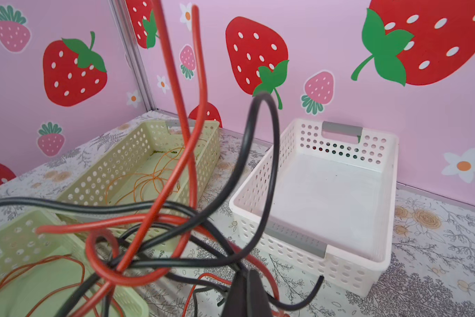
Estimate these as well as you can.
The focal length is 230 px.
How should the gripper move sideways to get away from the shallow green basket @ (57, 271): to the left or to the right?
Right.
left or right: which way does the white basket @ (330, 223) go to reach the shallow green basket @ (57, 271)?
Left.
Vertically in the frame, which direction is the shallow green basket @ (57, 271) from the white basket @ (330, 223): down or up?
Down.
